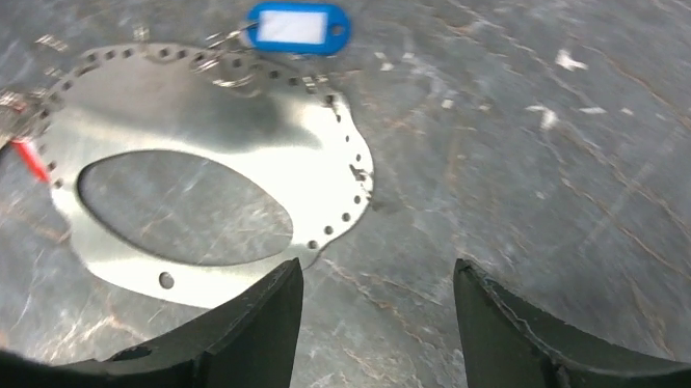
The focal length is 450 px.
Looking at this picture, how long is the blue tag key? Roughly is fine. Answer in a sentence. The length of the blue tag key is about 4 cm.
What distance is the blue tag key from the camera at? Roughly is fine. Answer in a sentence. The z-distance from the camera to the blue tag key is 20 cm.
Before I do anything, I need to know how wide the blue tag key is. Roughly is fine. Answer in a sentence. The real-world width of the blue tag key is close to 2 cm.
